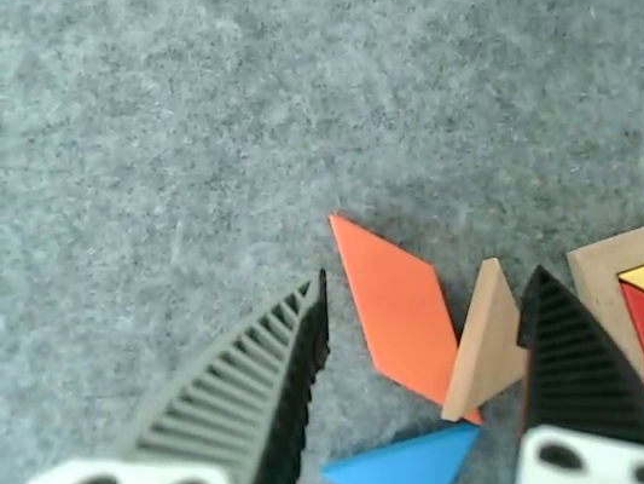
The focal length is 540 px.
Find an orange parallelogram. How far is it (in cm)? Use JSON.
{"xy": [395, 287], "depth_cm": 16.0}
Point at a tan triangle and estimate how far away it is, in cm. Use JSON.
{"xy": [489, 363], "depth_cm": 15.7}
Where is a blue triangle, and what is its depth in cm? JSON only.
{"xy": [412, 472], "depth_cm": 15.6}
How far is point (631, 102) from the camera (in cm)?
17.7
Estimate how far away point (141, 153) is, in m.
0.170
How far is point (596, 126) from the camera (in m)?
0.175
